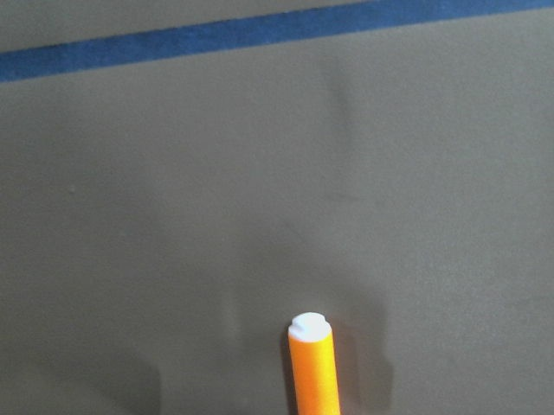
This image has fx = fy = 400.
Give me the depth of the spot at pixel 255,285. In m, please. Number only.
0.15
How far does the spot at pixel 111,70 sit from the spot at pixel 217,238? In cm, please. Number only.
7
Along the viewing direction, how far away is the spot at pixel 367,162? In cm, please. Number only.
15
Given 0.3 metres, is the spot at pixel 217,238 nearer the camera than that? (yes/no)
yes
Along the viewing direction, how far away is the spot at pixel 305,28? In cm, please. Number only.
14
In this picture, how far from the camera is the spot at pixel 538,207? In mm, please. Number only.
154
